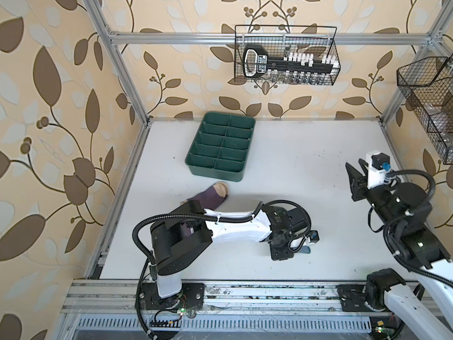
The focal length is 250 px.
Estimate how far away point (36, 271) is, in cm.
65.2
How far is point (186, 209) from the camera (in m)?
0.489
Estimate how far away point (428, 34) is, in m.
0.926
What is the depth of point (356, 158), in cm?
108.4
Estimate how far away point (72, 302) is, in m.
0.747
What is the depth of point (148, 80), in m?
1.092
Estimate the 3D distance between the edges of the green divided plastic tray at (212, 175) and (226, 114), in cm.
31.1
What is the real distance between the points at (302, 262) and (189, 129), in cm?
76.3
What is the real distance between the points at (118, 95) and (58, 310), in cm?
75.7
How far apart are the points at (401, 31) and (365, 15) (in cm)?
16.0
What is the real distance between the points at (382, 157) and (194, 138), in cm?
72.4
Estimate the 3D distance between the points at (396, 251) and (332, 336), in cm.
35.1
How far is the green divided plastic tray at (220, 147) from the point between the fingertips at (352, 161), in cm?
52.8
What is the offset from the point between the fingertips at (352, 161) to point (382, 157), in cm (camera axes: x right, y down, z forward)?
1.5, -1.7, -12.9
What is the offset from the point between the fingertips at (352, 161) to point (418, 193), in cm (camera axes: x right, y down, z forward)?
5.6, 5.4, -19.1
